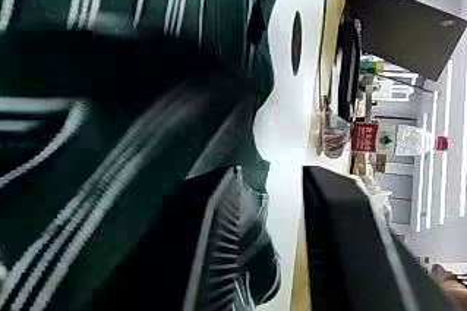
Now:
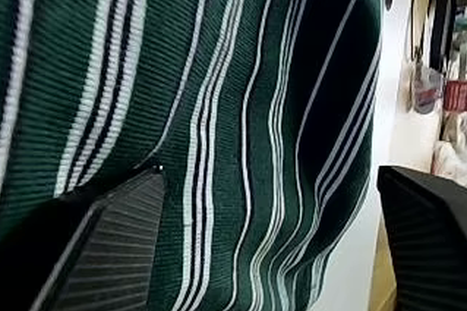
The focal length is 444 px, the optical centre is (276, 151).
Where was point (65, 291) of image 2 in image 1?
on the gripper
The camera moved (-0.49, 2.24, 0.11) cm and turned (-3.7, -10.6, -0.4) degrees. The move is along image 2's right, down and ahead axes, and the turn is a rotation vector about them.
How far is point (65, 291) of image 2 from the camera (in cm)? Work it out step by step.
Same point in image 1: it moves with the camera, so can't triangulate
Depth ≈ 6.0 cm
